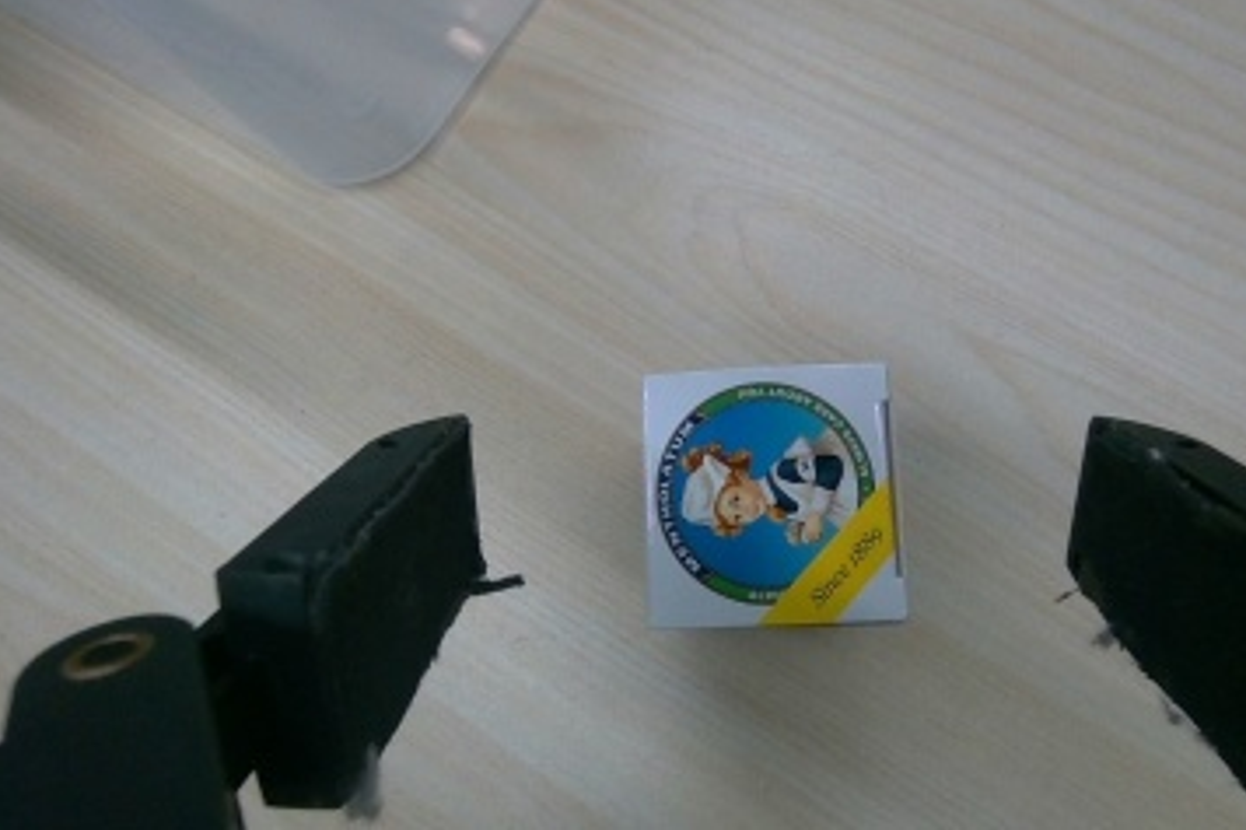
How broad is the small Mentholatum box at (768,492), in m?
The small Mentholatum box at (768,492): about 0.042 m.

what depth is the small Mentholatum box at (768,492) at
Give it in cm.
Depth: 13.0 cm.

